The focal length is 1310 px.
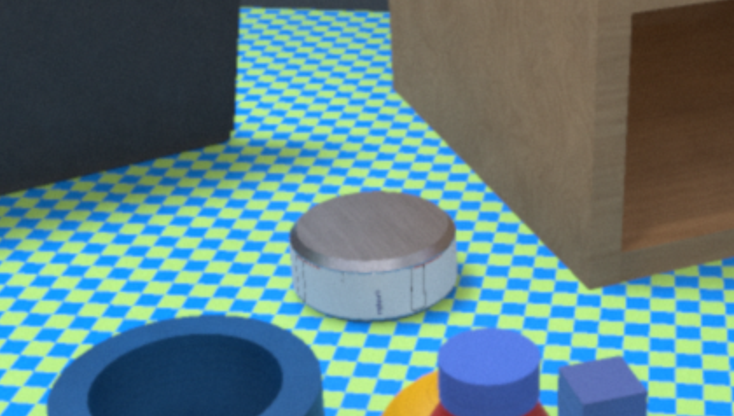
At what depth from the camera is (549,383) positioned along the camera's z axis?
0.594m

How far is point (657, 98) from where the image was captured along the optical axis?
2.767ft

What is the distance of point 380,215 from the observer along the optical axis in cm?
67.5

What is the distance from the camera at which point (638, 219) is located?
0.694 meters

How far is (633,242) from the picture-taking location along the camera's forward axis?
672 mm

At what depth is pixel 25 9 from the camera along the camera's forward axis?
0.720m
